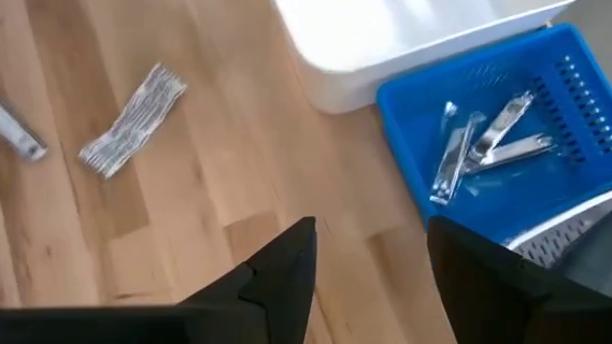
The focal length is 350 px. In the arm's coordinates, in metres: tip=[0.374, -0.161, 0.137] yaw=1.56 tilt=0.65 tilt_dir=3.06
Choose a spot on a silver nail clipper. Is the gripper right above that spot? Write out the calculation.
Silver nail clipper: pixel (28, 145)
Where the gripper would land: (349, 252)
Error right in the image ≈ -0.224 m
Error up in the image ≈ 0.070 m
Image right, in the arm's axes = (cos(yaw), sin(yaw)) = (cos(1.56), sin(1.56)) = (0.011, 1.000)
Image up, in the arm's axes = (-sin(yaw), cos(yaw)) = (-1.000, 0.011)
Move = error right × image right + error up × image up = -0.224 × (0.011, 1.000) + 0.070 × (-1.000, 0.011) = (-0.072, -0.223) m
Goal = tip + move = (0.374, -0.161) + (-0.072, -0.223) = (0.302, -0.384) m
Distance to move = √((-0.072)² + (-0.223)²) = 0.234 m
Lined up (within 0.02 m)? 0.234 ≥ 0.02, so no
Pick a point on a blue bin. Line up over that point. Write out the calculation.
Blue bin: pixel (508, 197)
Where the gripper would land: (349, 252)
Error right in the image ≈ 0.120 m
Error up in the image ≈ 0.041 m
Image right, in the arm's axes = (cos(yaw), sin(yaw)) = (cos(1.56), sin(1.56)) = (0.011, 1.000)
Image up, in the arm's axes = (-sin(yaw), cos(yaw)) = (-1.000, 0.011)
Move = error right × image right + error up × image up = 0.120 × (0.011, 1.000) + 0.041 × (-1.000, 0.011) = (-0.040, 0.120) m
Goal = tip + move = (0.374, -0.161) + (-0.040, 0.120) = (0.334, -0.041) m
Distance to move = √((-0.040)² + 0.120²) = 0.126 m
Lined up before the move (within 0.02 m)? 0.126 ≥ 0.02, so no
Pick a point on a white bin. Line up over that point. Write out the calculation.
White bin: pixel (374, 25)
Where the gripper would land: (349, 252)
Error right in the image ≈ 0.021 m
Error up in the image ≈ 0.182 m
Image right, in the arm's axes = (cos(yaw), sin(yaw)) = (cos(1.56), sin(1.56)) = (0.011, 1.000)
Image up, in the arm's axes = (-sin(yaw), cos(yaw)) = (-1.000, 0.011)
Move = error right × image right + error up × image up = 0.021 × (0.011, 1.000) + 0.182 × (-1.000, 0.011) = (-0.182, 0.023) m
Goal = tip + move = (0.374, -0.161) + (-0.182, 0.023) = (0.192, -0.138) m
Distance to move = √((-0.182)² + 0.023²) = 0.183 m
Lined up before the move (within 0.02 m)? 0.183 ≥ 0.02, so no
